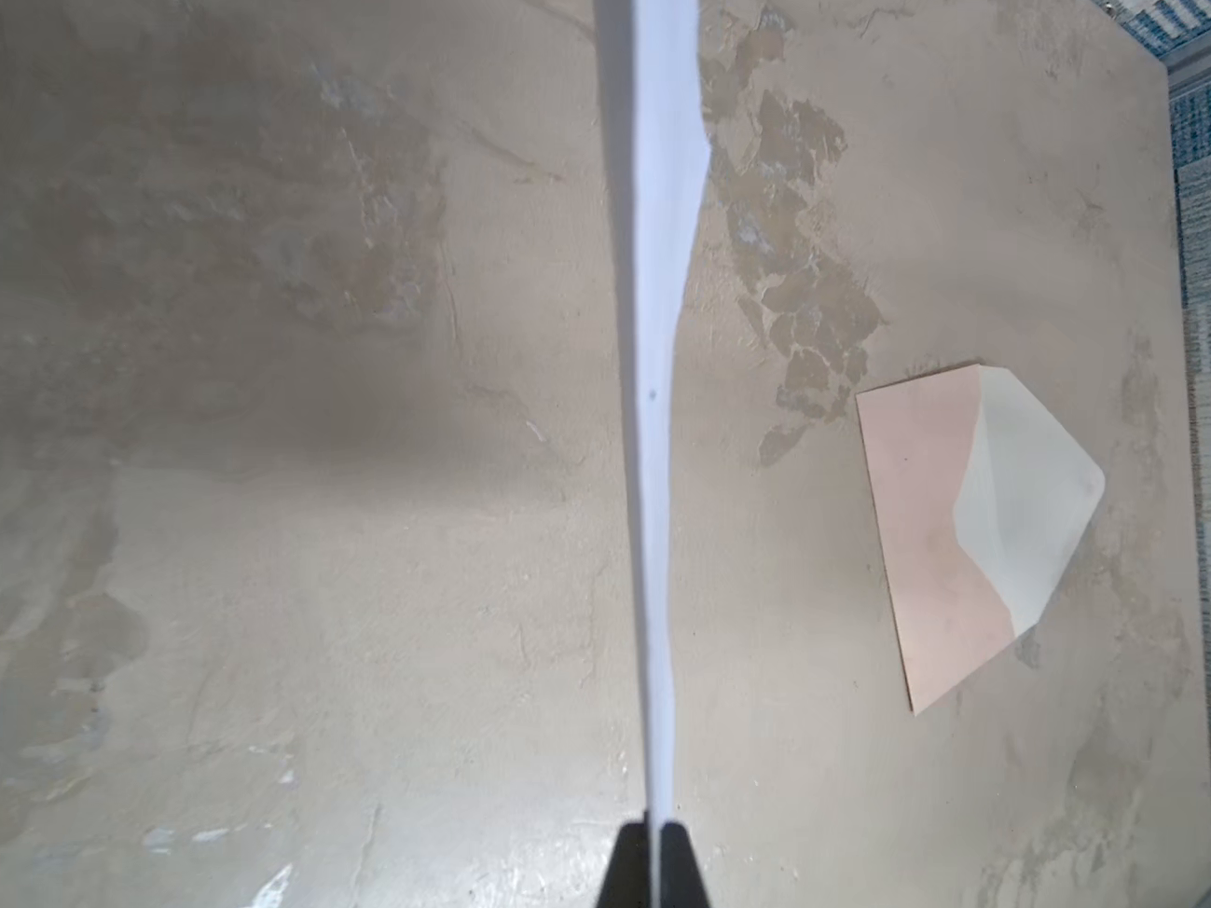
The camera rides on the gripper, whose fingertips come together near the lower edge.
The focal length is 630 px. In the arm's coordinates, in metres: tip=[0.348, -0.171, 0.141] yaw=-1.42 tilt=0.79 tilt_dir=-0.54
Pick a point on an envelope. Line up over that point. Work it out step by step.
Envelope: at (938, 542)
Going straight down, the gripper lands at: (428, 714)
Gap right in the image ~ 0.274 m
Gap up in the image ~ 0.059 m
Image right, in the arm's axes = (cos(yaw), sin(yaw)) = (cos(-1.42), sin(-1.42)) = (0.150, -0.989)
Image up, in the arm's axes = (-sin(yaw), cos(yaw)) = (0.989, 0.150)
Move = gap right * image right + gap up * image up = 0.274 * (0.150, -0.989) + 0.059 * (0.989, 0.150) = (0.099, -0.262) m
Target = tip + move = (0.348, -0.171) + (0.099, -0.262) = (0.447, -0.433) m
Length of the move = sqrt(0.099**2 + (-0.262)**2) = 0.280 m
Lined up already (within 0.02 m)? 0.280 >= 0.02, so no
